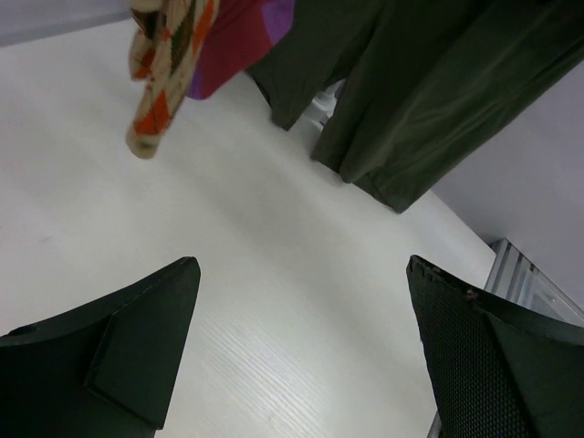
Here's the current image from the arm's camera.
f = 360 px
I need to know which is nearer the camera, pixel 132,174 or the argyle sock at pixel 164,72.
The argyle sock at pixel 164,72 is in front.
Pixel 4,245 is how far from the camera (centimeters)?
About 33.7 centimeters.
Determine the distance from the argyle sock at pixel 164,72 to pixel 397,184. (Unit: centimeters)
I get 41.3 centimeters.
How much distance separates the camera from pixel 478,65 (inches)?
It's 15.3 inches away.
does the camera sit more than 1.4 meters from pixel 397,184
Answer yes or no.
No.
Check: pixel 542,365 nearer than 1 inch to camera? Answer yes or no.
No.
